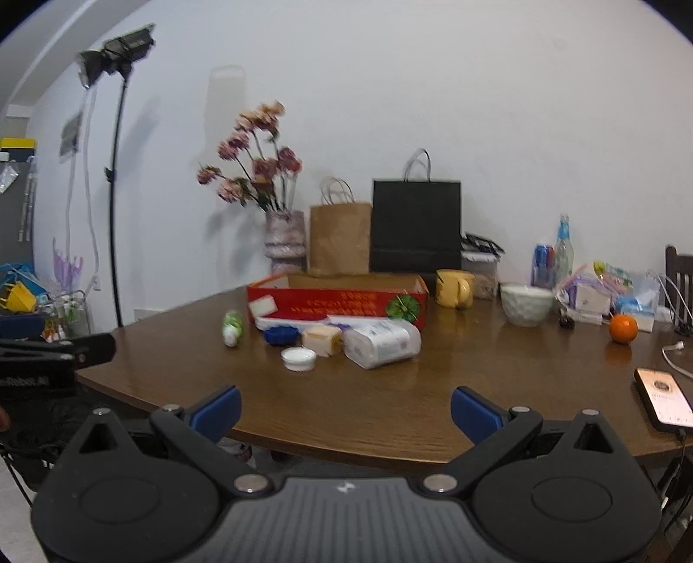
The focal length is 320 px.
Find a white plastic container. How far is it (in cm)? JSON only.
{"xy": [381, 343], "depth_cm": 39.8}
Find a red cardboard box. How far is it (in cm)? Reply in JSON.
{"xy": [395, 296], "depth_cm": 54.5}
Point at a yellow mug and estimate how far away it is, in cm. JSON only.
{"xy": [453, 284], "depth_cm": 73.5}
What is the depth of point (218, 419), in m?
0.103
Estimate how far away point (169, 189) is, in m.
1.172
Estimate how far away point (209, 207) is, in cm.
113.9
